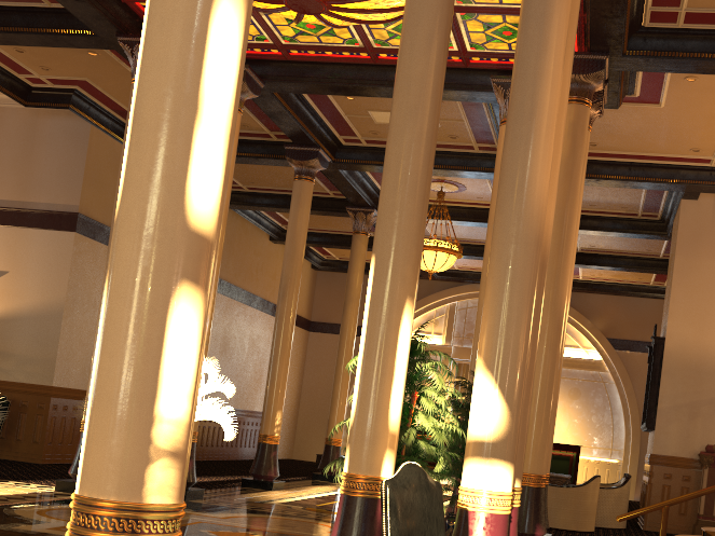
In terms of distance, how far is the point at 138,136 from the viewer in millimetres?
3219

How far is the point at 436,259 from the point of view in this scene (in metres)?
18.4

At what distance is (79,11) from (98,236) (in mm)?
5894

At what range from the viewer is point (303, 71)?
44.6ft

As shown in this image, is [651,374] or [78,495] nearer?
[78,495]

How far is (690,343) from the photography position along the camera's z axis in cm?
1606

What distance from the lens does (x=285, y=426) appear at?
2810cm

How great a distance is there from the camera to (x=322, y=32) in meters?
12.6

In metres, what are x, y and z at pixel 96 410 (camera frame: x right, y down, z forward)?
(-0.83, 0.46, 3.08)

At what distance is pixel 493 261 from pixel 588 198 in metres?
12.8

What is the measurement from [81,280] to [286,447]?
41.8 ft

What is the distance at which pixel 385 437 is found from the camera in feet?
20.7

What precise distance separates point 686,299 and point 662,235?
3.43 meters

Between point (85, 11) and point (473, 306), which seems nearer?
point (85, 11)

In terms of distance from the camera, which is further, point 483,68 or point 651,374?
point 651,374

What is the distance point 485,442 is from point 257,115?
36.7 feet

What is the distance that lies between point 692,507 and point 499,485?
432 inches

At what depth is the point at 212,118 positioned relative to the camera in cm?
324

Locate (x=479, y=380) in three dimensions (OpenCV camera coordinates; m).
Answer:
(0.83, 0.75, 6.22)

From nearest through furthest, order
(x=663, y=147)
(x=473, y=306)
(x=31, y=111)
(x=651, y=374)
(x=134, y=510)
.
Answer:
(x=134, y=510) < (x=663, y=147) < (x=651, y=374) < (x=31, y=111) < (x=473, y=306)

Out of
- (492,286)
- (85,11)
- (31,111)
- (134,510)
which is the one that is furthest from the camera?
(31,111)

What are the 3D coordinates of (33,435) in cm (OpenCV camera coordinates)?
(-545, 287, 1623)

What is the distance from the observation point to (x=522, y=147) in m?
6.41
